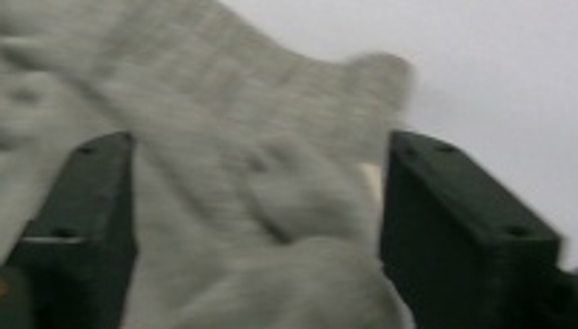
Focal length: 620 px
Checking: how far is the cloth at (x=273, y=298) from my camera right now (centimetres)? I'd say 16.2 centimetres.
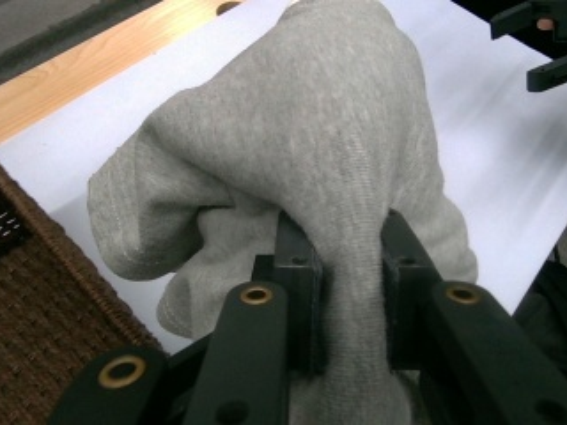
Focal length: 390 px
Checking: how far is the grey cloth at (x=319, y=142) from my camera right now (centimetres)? I'd say 8.5 centimetres.
